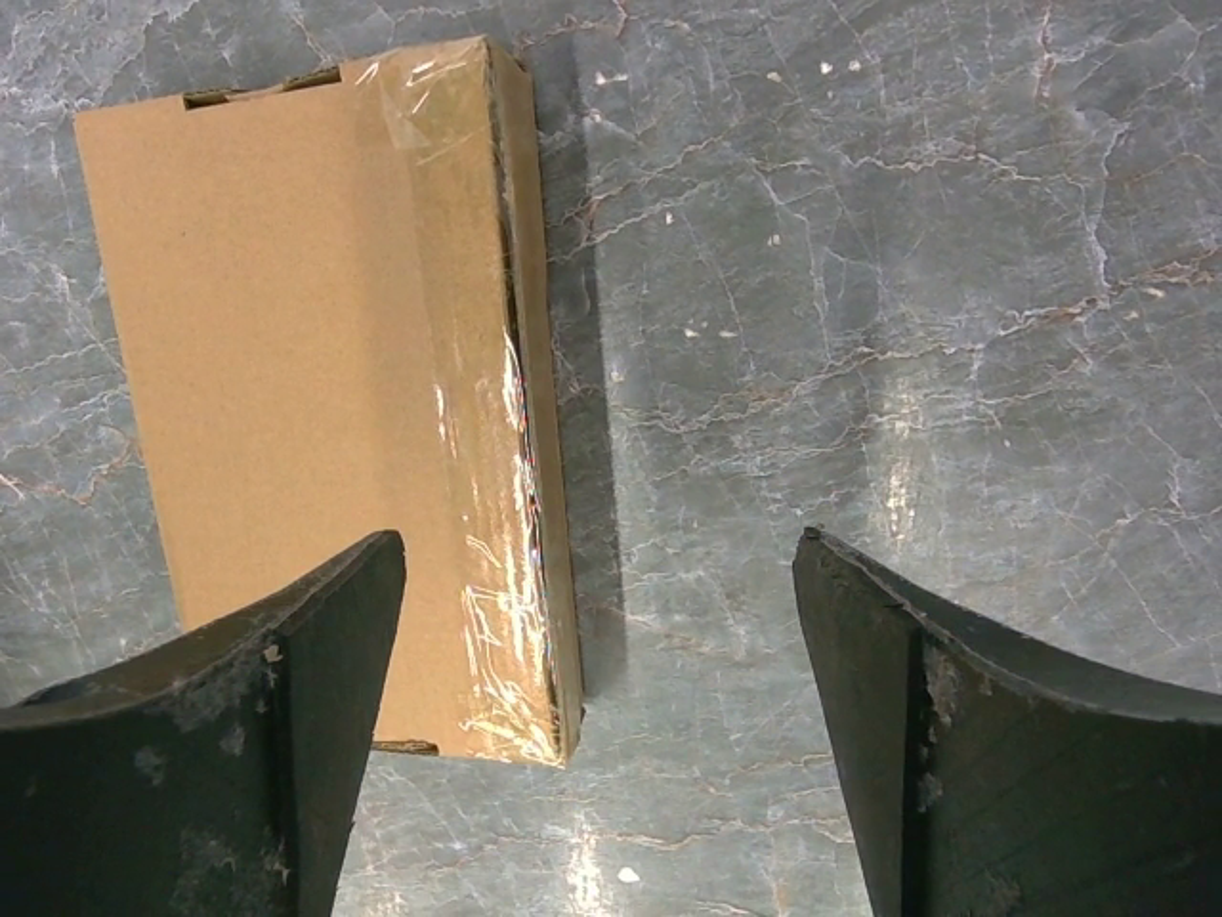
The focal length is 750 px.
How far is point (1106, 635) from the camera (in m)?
0.211
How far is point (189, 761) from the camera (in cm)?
7.3
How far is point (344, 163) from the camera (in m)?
0.194
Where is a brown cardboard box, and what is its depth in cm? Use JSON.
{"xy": [319, 239], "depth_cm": 20.1}
